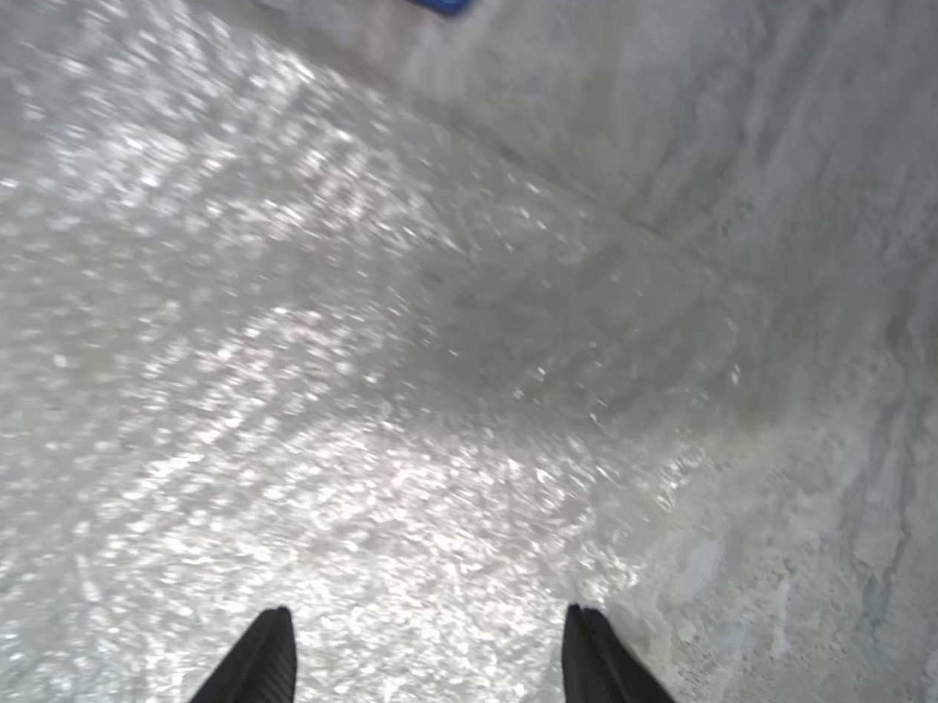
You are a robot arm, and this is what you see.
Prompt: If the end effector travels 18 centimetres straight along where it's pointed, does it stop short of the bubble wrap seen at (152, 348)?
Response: no

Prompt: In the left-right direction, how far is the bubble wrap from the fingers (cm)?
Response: left by 8.8

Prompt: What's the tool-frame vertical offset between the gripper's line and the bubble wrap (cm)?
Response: up by 1.4

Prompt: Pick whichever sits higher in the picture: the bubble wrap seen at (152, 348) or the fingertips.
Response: the bubble wrap seen at (152, 348)

